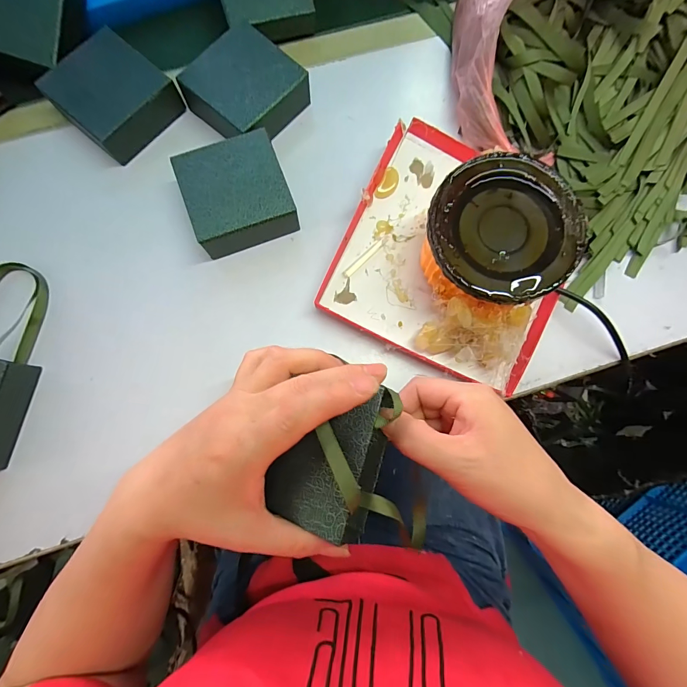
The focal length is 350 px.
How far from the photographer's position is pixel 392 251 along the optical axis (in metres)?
0.334

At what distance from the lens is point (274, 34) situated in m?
0.363

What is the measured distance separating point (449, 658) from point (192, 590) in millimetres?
465

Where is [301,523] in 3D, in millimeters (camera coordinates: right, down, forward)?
(-25, 106, 204)

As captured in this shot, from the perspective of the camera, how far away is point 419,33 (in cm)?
38.9

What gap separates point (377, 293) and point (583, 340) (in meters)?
0.204

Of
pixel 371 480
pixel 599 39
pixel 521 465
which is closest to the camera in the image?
pixel 521 465

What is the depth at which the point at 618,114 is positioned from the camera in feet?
1.155

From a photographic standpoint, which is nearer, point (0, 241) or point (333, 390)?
point (333, 390)

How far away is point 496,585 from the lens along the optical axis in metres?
0.394

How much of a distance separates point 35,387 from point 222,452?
0.796 feet

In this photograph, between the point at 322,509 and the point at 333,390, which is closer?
the point at 333,390

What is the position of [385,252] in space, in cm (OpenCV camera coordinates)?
(4.0, -8.7, 33.3)

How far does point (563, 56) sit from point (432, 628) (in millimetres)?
503

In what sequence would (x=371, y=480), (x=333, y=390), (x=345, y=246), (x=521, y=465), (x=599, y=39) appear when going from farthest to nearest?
(x=599, y=39) → (x=345, y=246) → (x=371, y=480) → (x=521, y=465) → (x=333, y=390)

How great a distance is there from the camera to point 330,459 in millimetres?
198

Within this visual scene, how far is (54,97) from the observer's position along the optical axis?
33.2 cm

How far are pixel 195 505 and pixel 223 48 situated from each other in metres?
0.404

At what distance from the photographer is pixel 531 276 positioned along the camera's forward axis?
0.864 feet

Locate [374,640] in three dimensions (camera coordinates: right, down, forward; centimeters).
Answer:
(1.9, 18.6, 21.8)

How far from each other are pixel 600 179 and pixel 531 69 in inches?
4.92

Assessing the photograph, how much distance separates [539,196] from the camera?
0.883ft
